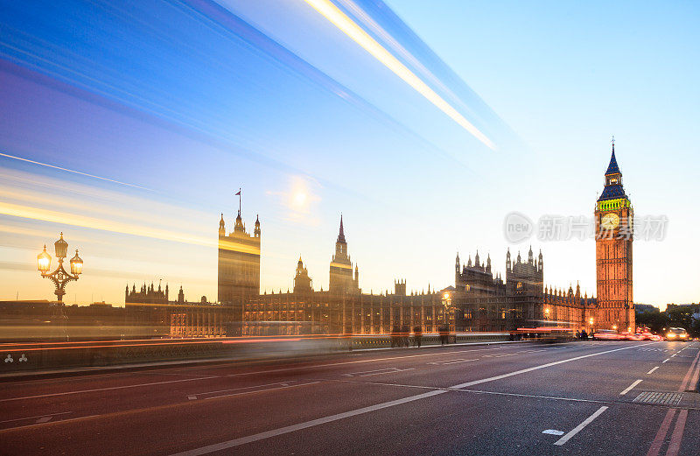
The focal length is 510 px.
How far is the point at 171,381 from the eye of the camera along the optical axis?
1518 cm

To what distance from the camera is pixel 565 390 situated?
536 inches

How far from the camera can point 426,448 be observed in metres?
7.33

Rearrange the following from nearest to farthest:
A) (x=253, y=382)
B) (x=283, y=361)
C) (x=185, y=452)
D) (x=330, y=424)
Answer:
(x=185, y=452)
(x=330, y=424)
(x=253, y=382)
(x=283, y=361)

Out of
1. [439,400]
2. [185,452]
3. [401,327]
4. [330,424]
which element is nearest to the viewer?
[185,452]

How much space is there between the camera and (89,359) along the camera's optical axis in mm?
18906

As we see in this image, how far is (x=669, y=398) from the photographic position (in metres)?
12.7

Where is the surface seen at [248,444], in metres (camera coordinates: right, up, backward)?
(-1.47, -3.15, -7.45)

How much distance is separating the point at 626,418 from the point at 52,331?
70.7 ft

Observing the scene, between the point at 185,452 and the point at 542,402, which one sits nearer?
the point at 185,452

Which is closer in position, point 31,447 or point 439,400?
point 31,447

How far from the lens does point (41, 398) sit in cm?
1187

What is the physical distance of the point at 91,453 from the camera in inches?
277

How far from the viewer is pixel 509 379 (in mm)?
16016

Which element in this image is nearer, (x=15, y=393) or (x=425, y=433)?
(x=425, y=433)

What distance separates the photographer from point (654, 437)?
8.44m

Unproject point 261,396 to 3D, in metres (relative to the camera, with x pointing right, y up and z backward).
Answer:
(-2.08, -3.94, -11.98)

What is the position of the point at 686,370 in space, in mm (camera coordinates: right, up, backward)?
(13827, -5862, -21000)

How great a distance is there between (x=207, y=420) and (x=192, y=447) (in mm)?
1900

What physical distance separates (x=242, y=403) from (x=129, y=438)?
128 inches

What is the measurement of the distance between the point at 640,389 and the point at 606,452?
8.17 meters

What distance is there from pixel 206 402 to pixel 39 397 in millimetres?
4240

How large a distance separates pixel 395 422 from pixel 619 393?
7597mm
